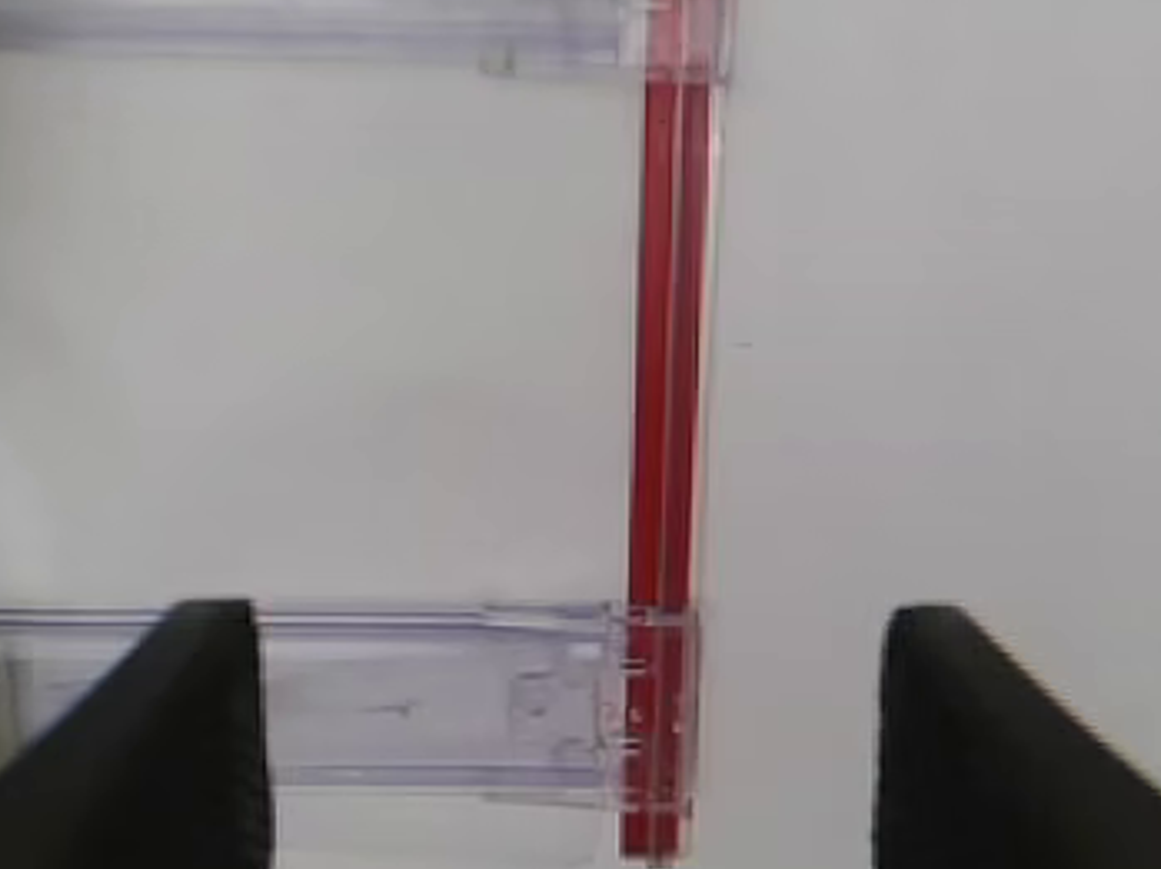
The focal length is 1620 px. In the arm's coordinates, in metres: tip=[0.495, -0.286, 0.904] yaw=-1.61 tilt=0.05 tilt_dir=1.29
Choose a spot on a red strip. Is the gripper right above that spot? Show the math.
Red strip: pixel (673, 301)
Going straight down, the gripper lands at: (613, 176)
Offset right in the image: about 0.009 m
Offset up in the image: about -0.021 m
Image right, in the arm's axes = (cos(yaw), sin(yaw)) = (cos(-1.61), sin(-1.61)) = (-0.039, -0.999)
Image up, in the arm's axes = (-sin(yaw), cos(yaw)) = (0.999, -0.039)
Move = offset right * image right + offset up * image up = 0.009 * (-0.039, -0.999) + (-0.021) * (0.999, -0.039) = (-0.021, -0.008) m
New position = tip + move = (0.495, -0.286) + (-0.021, -0.008) = (0.474, -0.294) m
Length of the move = sqrt((-0.021)^2 + (-0.008)^2) = 0.022 m
Lined up (within 0.02 m)? 0.022 >= 0.02, so no
